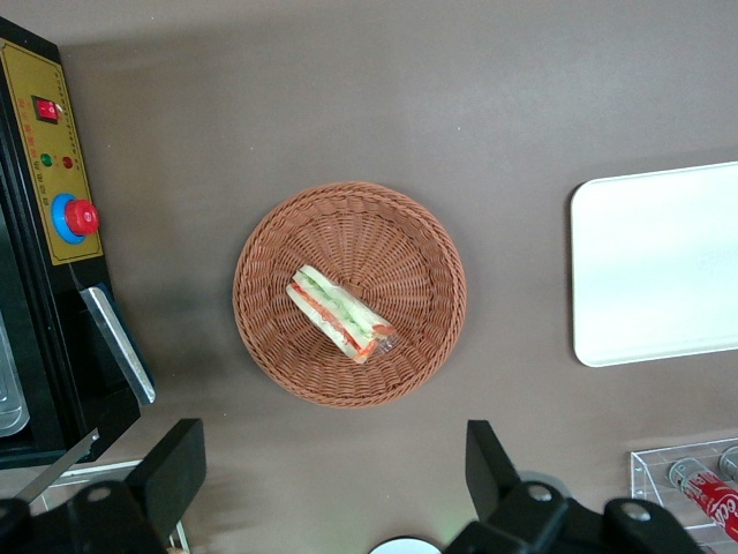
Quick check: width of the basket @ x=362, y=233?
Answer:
29.1 cm
